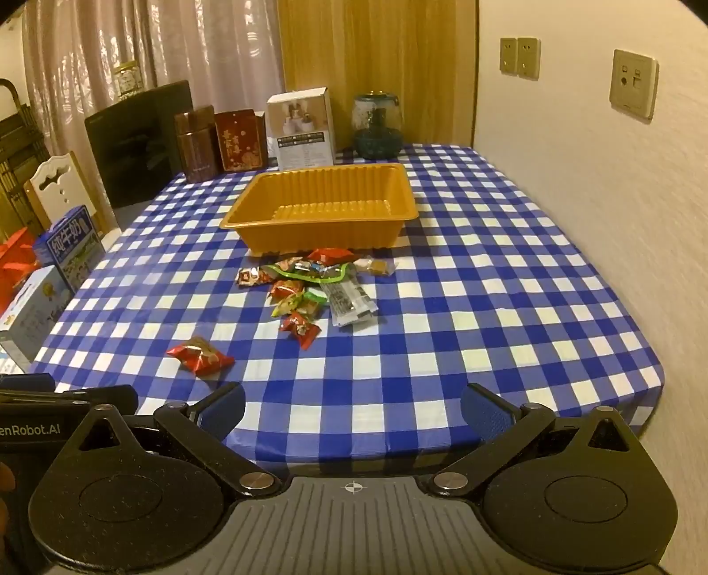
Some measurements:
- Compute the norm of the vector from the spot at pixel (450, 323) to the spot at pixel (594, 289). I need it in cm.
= 23.5
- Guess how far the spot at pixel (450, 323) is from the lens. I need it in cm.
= 35.0
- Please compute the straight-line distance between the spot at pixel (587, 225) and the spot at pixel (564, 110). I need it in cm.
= 20.3
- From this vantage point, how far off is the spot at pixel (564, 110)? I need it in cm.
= 39.9
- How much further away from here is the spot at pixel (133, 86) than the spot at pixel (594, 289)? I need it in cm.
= 37.2
